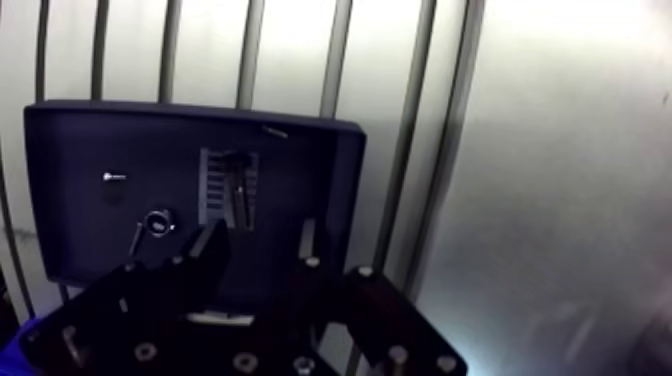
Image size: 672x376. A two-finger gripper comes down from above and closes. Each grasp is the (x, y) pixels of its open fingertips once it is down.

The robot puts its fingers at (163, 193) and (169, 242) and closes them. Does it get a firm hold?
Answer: Yes

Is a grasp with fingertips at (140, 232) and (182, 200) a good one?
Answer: Yes

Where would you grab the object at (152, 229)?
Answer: [[138, 198], [185, 239]]

